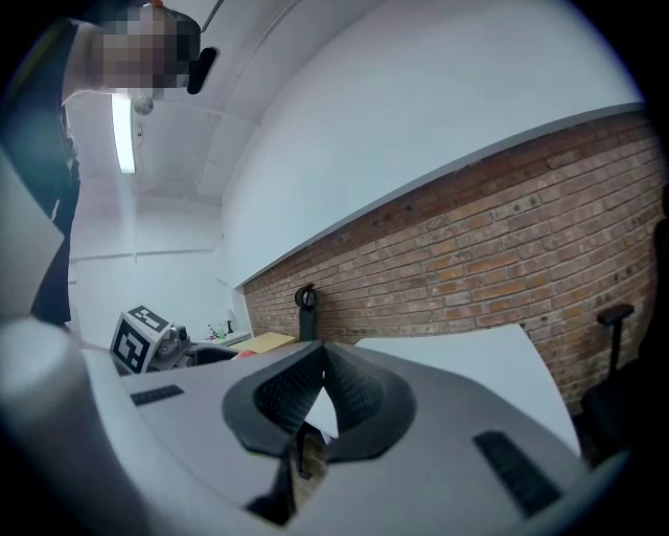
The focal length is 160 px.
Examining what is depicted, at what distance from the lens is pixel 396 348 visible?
645 millimetres

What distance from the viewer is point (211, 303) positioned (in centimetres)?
180.2

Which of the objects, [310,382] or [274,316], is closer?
[310,382]

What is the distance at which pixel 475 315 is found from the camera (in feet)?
1.658

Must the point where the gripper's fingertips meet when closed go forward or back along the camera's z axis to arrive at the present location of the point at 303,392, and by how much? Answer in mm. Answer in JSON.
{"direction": "back", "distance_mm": 25}

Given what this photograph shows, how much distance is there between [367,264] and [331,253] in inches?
10.02

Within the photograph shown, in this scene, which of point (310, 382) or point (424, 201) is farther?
point (424, 201)

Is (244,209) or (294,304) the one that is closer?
(294,304)

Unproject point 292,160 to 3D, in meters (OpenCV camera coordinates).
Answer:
(-0.287, -0.728, 0.959)

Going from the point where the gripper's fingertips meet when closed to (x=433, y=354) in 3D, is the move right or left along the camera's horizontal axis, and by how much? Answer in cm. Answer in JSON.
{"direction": "right", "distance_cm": 38.3}

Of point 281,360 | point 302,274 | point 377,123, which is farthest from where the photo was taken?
point 302,274

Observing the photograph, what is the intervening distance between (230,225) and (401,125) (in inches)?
85.87

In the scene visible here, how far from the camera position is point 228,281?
2.045 metres

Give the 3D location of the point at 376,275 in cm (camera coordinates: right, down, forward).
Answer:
(22.4, 5.2, 80.1)

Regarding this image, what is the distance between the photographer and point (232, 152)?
149.5 cm

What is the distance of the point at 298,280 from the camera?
1.220 metres

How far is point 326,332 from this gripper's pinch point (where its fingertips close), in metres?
1.032

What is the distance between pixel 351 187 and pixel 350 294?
0.579 m

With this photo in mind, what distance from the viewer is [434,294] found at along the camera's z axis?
0.621m

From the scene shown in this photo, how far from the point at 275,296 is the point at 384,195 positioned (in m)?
1.310

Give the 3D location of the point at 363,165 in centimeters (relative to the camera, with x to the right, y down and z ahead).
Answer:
(13.5, -45.6, 64.5)

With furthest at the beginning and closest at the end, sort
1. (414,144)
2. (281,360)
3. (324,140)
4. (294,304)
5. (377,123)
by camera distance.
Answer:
1. (294,304)
2. (324,140)
3. (377,123)
4. (414,144)
5. (281,360)

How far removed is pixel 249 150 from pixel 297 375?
7.057ft

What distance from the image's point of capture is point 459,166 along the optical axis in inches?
18.08

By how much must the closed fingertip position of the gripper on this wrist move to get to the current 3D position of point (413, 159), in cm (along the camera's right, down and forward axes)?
(31.7, -46.6, 40.2)

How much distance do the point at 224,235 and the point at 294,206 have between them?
183.3 cm

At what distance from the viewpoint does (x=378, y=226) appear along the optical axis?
0.772 metres
